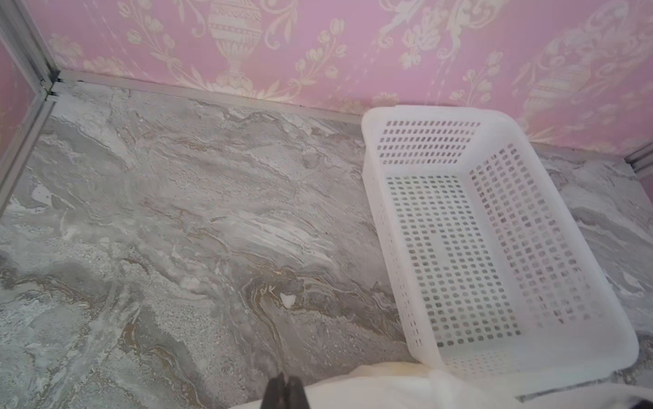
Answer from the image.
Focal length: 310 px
In this picture, how far from the camera is the spot at (140, 92) (millimeters)?
Around 495 mm
Let me know the depth of the spot at (508, 265). I need it in millimeters.
Around 514 mm
Compute the depth of the spot at (484, 185) in camera coordinates. I need it in millimeters.
Around 558 mm
The spot at (78, 358) closer than the spot at (443, 142)? Write 1 for yes and 0 for no.
1
How far does the camera sit from the spot at (312, 278) (millimeters)?
Around 431 mm
What's the straight distance from the spot at (443, 142) over to the spot at (140, 92) (millimeters)?
Around 514 mm
distance camera the spot at (546, 283)
I need it in millimeters.
Around 471 mm
